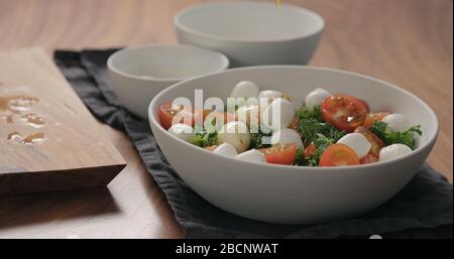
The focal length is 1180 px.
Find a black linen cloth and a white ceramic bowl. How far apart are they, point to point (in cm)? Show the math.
Black linen cloth: pixel (215, 222), depth: about 84.1 cm
White ceramic bowl: pixel (296, 180), depth: about 79.6 cm
Gap across the image: about 6.3 cm
Depth gap = 84.1 - 79.6 = 4.5 cm
Distance = sqrt(gap across the image^2 + depth gap^2) = sqrt(6.3^2 + 4.5^2) = 7.7 cm
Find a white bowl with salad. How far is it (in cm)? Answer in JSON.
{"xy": [298, 150], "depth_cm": 85.1}
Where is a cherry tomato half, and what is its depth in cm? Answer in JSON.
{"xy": [344, 112], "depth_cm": 90.3}
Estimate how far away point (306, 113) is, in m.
0.909
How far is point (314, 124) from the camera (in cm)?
88.5
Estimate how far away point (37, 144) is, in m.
0.897
